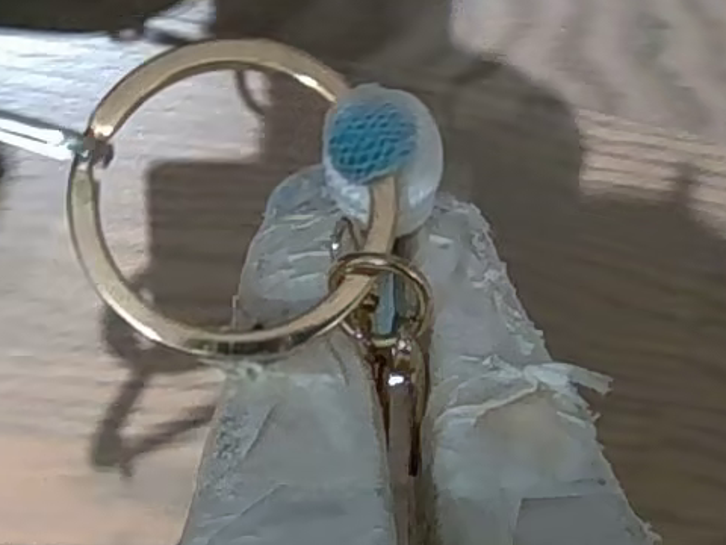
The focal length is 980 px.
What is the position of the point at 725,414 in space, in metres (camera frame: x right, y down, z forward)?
(0.118, 0.047, 0.328)

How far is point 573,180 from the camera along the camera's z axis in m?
0.289

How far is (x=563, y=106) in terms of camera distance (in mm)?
280

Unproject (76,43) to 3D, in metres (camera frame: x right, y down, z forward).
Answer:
(-0.075, -0.059, 0.250)

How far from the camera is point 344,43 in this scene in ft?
0.863

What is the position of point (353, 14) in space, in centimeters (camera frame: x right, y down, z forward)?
(-0.3, -6.8, 26.1)

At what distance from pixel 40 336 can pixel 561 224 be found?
15.5 centimetres

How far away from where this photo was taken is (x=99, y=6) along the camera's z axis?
0.815 ft

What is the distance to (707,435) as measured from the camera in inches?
13.00

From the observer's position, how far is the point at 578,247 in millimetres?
297

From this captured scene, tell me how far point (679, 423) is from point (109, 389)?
18.3cm

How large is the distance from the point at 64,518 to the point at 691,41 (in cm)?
23.2

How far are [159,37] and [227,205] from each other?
4.9 cm

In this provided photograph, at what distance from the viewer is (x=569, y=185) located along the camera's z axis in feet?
0.949

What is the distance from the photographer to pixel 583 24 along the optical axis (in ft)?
0.896

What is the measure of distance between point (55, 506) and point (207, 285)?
0.086 m

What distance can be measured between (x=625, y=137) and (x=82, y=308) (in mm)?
163

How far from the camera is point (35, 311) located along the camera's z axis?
27.1cm
